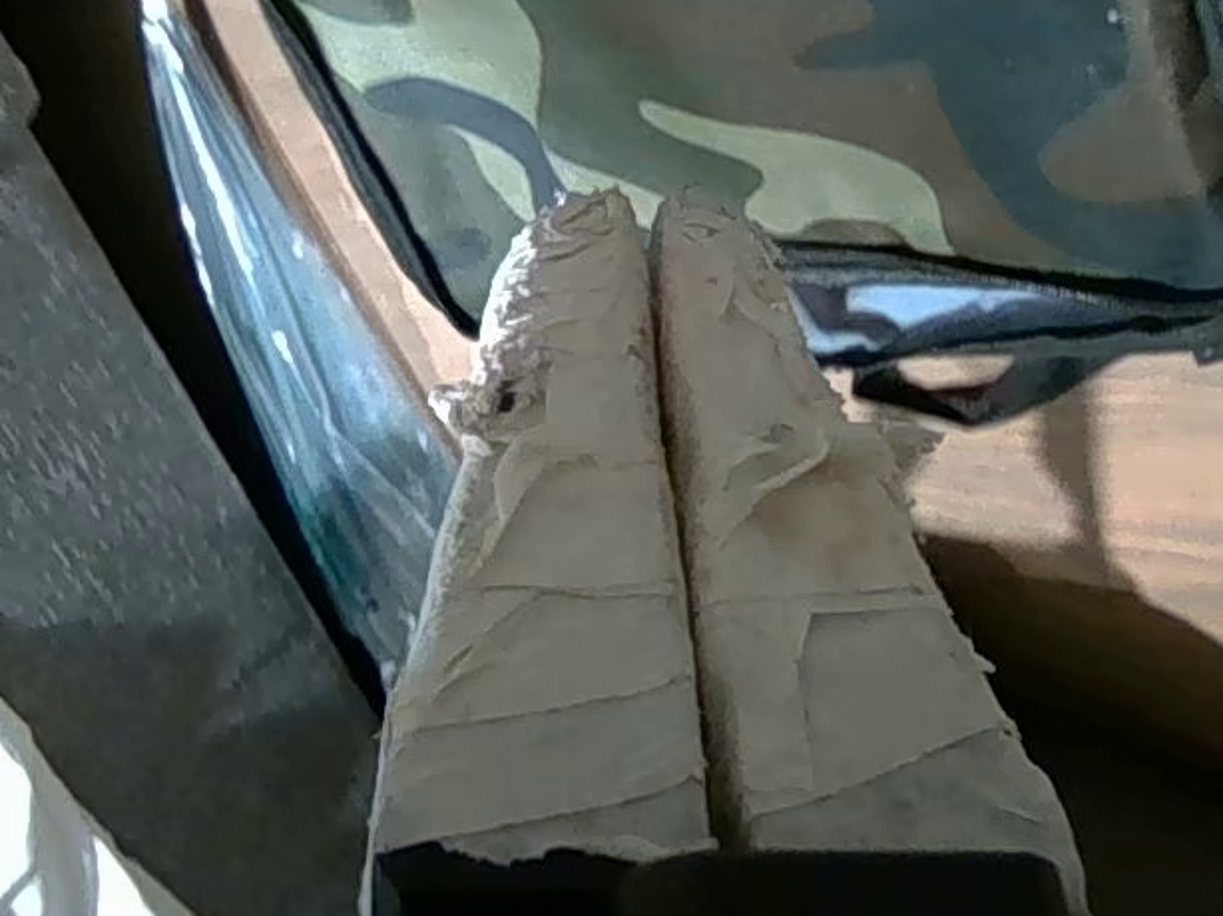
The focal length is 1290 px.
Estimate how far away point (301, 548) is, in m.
0.987
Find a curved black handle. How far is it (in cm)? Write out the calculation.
Pixel: (973, 405)
Edge pixels: (867, 399), (1074, 389)
Span in pixels = √((1074 - 867)² + (399 - 389)²) = 207 px
Real span ≈ 9.6 cm
Depth = focal length · real span / span in pixels = 1290 · 9.6 / 207 = 59.8 cm
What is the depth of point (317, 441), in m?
0.910
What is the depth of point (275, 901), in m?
0.948
